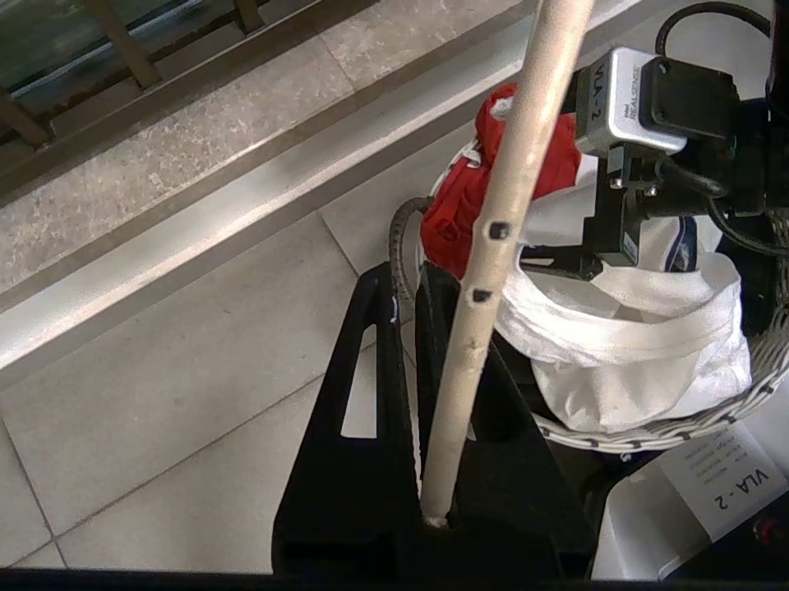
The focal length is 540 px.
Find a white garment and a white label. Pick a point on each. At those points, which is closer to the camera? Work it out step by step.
White garment: at (629, 337), depth ≈ 39.2 cm
White label: at (728, 481), depth ≈ 54.2 cm
Compare the depths: 39.2 < 54.2
Closer to the camera: white garment
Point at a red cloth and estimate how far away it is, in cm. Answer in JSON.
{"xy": [450, 216], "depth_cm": 52.1}
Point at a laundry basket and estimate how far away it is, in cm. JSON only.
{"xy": [779, 343], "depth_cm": 49.6}
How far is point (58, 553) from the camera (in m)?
0.796
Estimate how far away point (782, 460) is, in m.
0.546
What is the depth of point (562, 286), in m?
0.399
